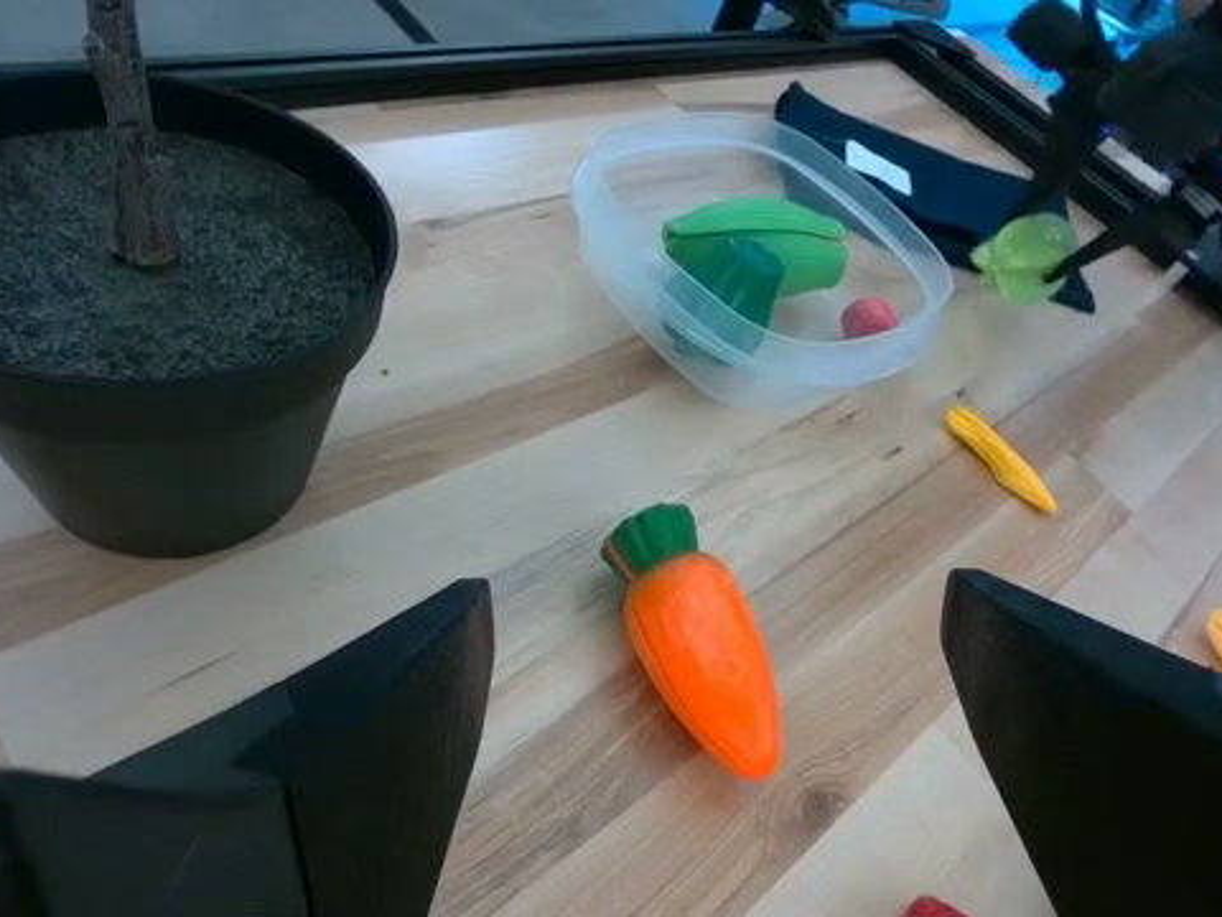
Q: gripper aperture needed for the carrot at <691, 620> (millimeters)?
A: 39
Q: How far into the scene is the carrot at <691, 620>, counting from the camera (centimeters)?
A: 25.8
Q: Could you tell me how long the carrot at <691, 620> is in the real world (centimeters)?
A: 9.1
